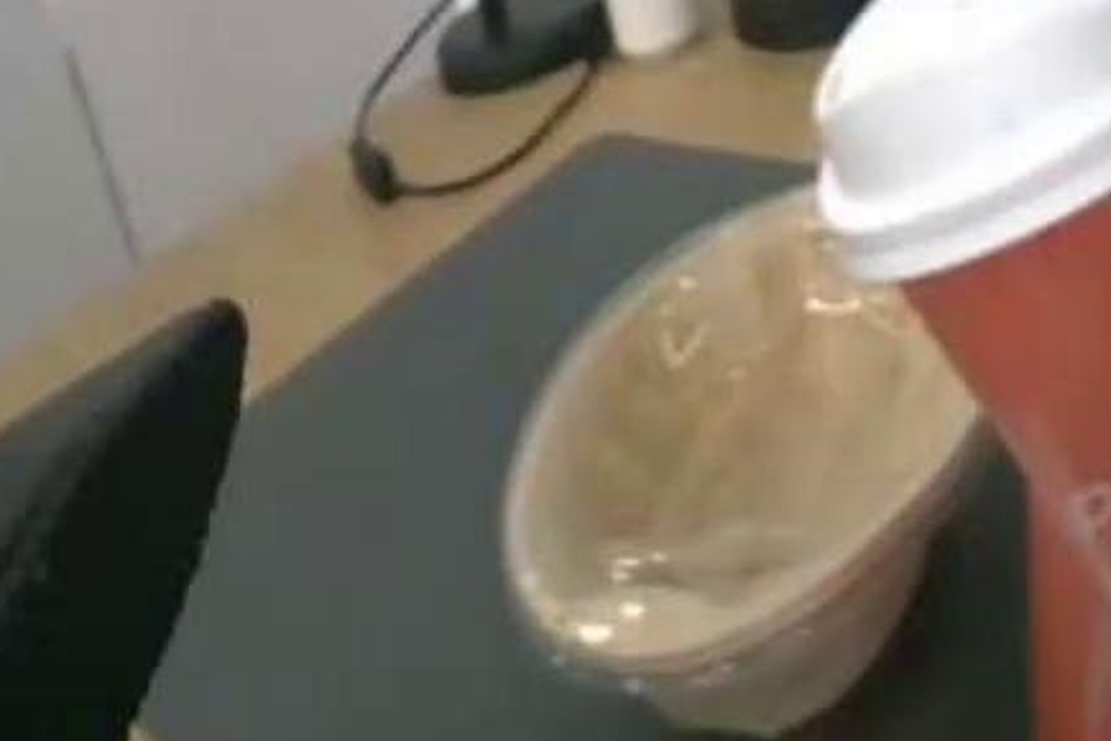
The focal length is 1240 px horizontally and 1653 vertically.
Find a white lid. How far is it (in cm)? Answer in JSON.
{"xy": [1061, 39], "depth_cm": 20.7}
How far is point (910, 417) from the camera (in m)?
0.43
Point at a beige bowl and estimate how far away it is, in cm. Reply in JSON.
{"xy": [744, 448], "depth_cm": 45.3}
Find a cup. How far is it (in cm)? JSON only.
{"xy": [1017, 111], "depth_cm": 20.9}
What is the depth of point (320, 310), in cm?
73.1
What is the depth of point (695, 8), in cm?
90.5
